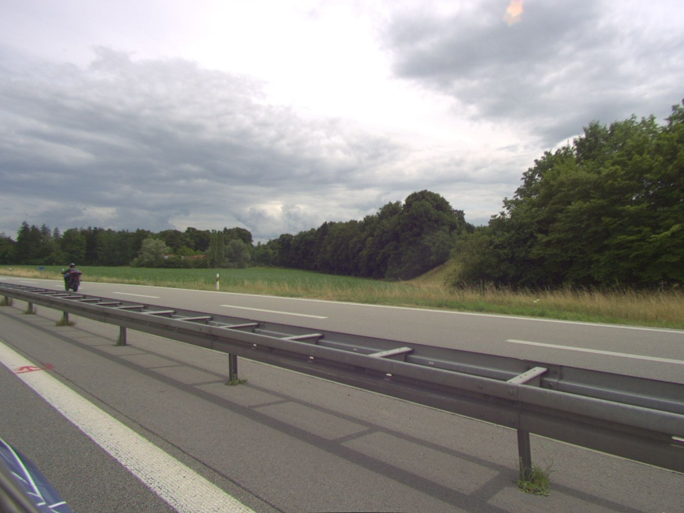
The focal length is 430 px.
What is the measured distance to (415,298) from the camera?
20631mm

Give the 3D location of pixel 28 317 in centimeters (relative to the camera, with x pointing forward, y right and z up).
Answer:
(1349, -954, -182)

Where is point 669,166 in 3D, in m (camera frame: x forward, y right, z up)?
(23.55, 18.74, 5.01)

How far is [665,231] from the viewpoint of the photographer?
75.6ft

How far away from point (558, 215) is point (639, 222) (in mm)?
4769

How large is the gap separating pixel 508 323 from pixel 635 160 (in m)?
19.7

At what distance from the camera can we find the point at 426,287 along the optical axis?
72.4ft

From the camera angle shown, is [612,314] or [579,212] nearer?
[612,314]

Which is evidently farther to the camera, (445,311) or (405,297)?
(405,297)

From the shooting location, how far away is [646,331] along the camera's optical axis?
9998 mm

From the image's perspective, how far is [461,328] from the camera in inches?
429

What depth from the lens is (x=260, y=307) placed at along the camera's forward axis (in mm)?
17118

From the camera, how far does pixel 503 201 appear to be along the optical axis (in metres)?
41.9

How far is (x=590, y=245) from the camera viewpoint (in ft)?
87.7

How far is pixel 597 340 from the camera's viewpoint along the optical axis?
9089 millimetres

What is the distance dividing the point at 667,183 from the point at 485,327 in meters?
21.8

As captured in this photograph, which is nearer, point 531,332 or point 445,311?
point 531,332

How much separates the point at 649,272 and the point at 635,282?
333 cm

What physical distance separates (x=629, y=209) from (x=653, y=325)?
14.4 m

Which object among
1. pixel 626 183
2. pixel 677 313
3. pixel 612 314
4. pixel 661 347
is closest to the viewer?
pixel 661 347

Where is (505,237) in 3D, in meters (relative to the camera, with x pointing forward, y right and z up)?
(31.42, 12.26, 1.41)

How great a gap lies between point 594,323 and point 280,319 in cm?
928

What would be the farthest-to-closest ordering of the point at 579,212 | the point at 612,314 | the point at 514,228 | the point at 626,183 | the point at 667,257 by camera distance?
the point at 514,228, the point at 579,212, the point at 626,183, the point at 667,257, the point at 612,314
